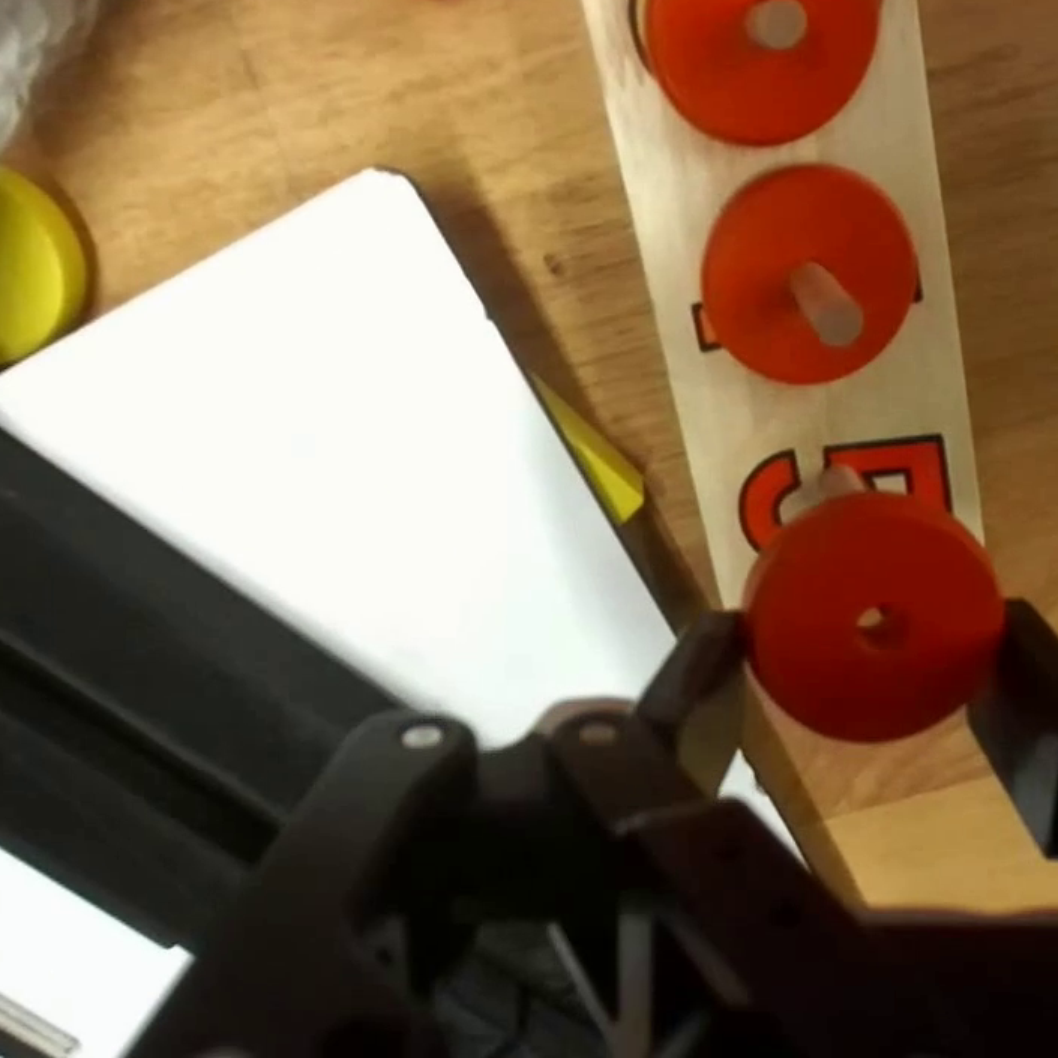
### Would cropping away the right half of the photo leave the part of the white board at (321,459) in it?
yes

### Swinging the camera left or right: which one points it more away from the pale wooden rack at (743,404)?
left

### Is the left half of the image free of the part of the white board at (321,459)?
no

